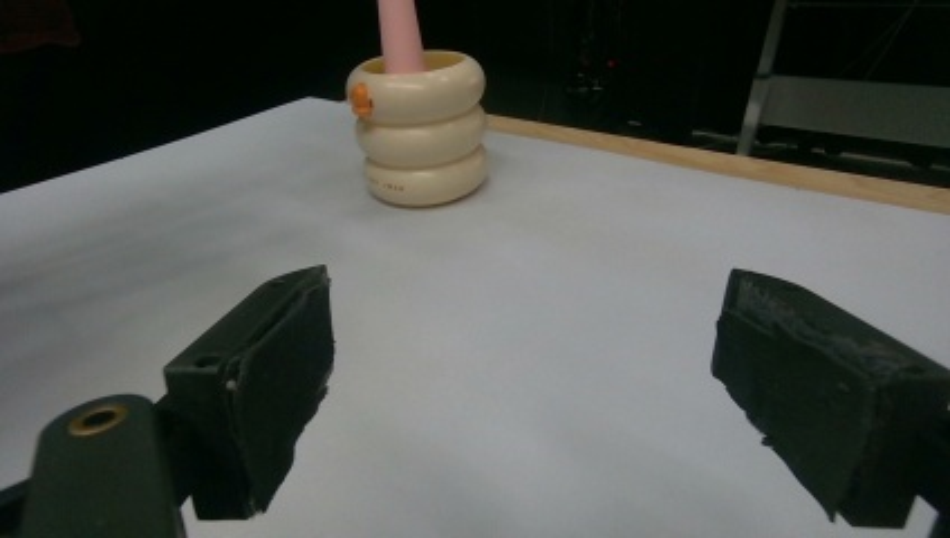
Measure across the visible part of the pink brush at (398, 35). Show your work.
Real size: about 2.7 cm
Edge pixels: (381, 38), (419, 33)
Size in pixels = sqrt((419 - 381)^2 + (38 - 33)^2) = 38 px
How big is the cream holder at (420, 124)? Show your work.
Real size: about 9.2 cm
Edge pixels: (415, 75), (422, 205)
Size in pixels = sqrt((422 - 415)^2 + (205 - 75)^2) = 130 px
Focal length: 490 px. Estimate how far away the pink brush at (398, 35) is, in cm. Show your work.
Distance from the camera = focal length * real size / size in pixels = 490 * 2.7 / 38 = 34.8 cm
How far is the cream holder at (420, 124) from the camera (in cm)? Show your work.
Distance from the camera = focal length * real size / size in pixels = 490 * 9.2 / 130 = 34.7 cm
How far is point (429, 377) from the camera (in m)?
0.234
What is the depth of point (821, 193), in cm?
35.6
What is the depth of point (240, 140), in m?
0.548
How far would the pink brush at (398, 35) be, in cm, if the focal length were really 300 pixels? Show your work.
Distance from the camera = focal length * real size / size in pixels = 300 * 2.7 / 38 = 21.3 cm
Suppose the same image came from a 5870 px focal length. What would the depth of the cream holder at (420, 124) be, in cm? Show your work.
Distance from the camera = focal length * real size / size in pixels = 5870 * 9.2 / 130 = 415.4 cm
